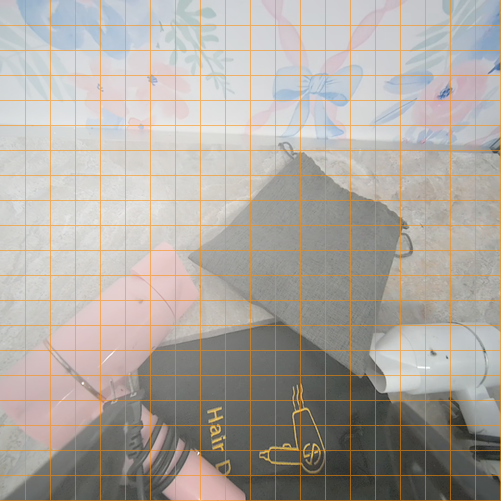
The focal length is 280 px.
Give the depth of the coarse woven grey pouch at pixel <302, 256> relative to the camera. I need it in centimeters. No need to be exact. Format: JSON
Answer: {"answer_cm": 34}
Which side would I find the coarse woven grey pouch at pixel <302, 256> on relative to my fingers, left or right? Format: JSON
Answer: {"answer": "right"}
